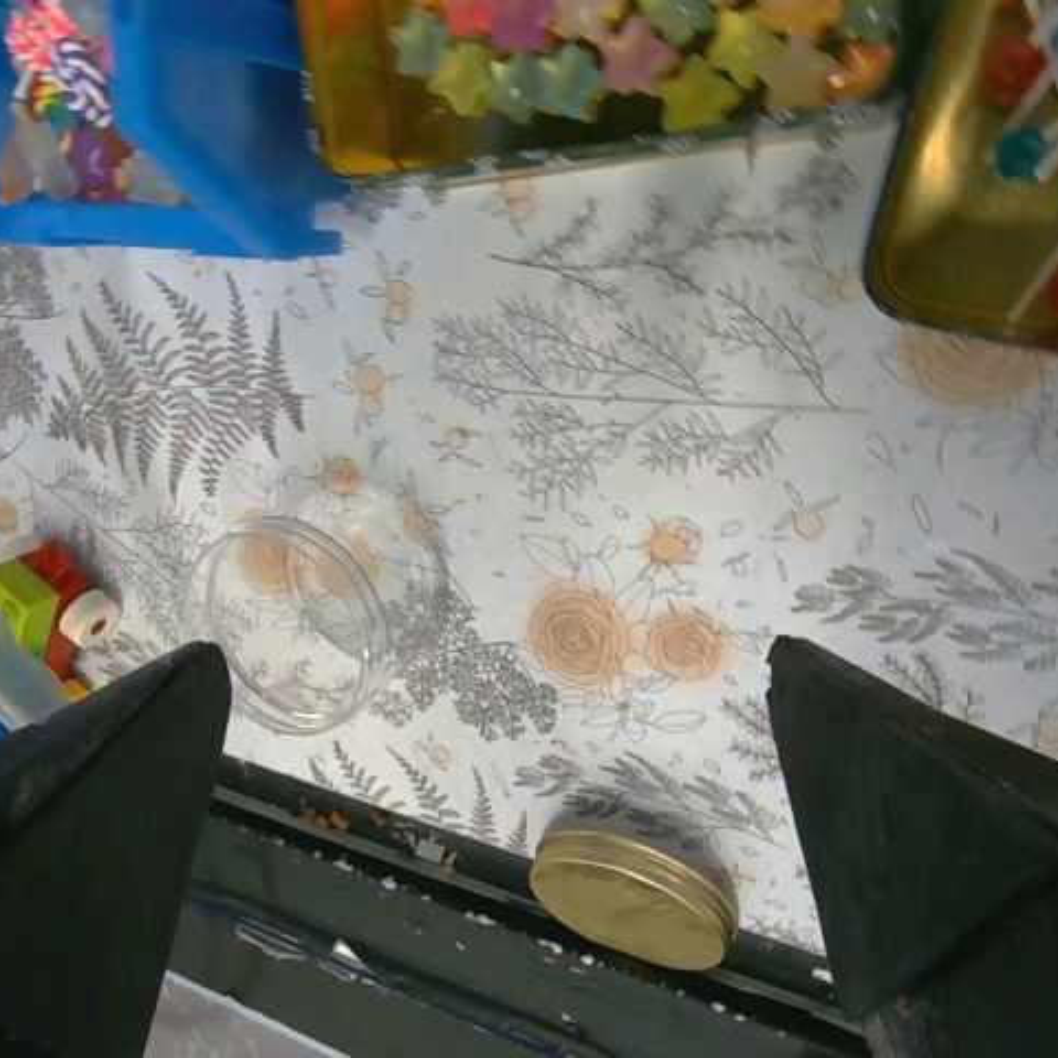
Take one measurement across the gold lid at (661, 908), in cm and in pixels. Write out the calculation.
Actual size ≈ 8.0 cm
Opposite edges: (535, 861), (734, 936)
Apparent size = √((734 − 535)² + (936 − 861)²) = 213 px
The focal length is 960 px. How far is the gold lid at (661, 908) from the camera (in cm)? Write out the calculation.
Depth = focal length × actual size ÷ apparent size = 960 × 8.0 ÷ 213 = 36.1 cm
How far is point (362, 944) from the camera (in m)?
0.472
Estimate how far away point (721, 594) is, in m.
0.337
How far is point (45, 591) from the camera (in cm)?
44.8
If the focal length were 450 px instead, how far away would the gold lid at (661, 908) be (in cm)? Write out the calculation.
Depth = focal length × actual size ÷ apparent size = 450 × 8.0 ÷ 213 = 16.9 cm
